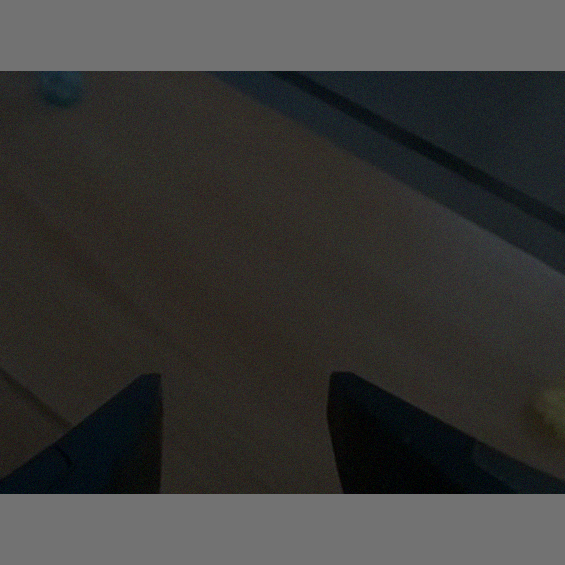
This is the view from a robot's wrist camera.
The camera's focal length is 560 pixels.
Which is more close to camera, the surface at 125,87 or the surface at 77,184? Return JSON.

{"answer": "surface at 77,184"}

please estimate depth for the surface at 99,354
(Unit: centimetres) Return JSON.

{"answer_cm": 20.8}

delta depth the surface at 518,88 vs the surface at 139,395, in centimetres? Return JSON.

{"answer_cm": 207.5}

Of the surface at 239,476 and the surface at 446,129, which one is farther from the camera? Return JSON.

{"answer": "surface at 446,129"}

